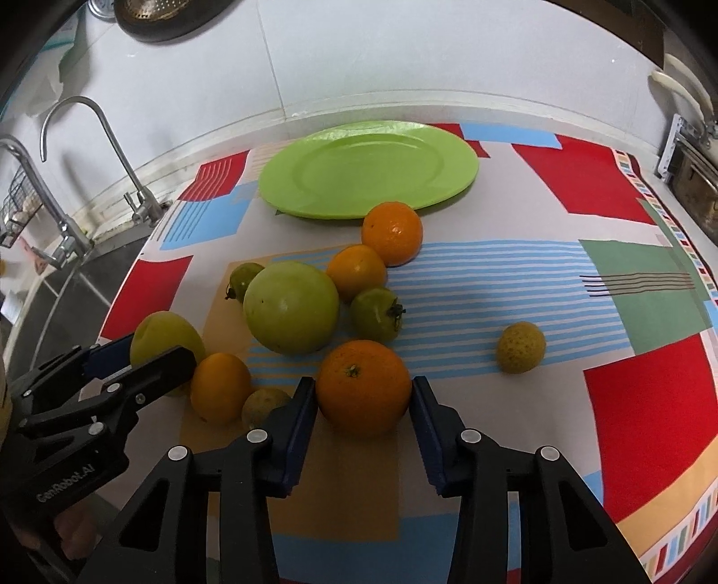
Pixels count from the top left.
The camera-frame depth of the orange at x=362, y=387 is 99 millimeters.
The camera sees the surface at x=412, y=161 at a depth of 253 millimeters.
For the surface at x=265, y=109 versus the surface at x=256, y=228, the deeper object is the surface at x=265, y=109.
